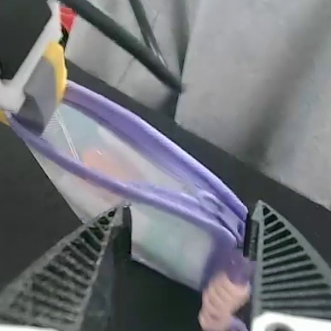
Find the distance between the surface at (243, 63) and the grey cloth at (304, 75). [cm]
9.2 cm
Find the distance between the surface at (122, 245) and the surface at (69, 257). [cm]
2.4 cm
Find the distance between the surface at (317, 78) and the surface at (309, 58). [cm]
3.1 cm
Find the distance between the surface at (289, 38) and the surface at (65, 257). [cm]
51.8 cm
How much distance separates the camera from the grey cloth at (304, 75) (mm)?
549 mm
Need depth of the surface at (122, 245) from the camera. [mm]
123 mm
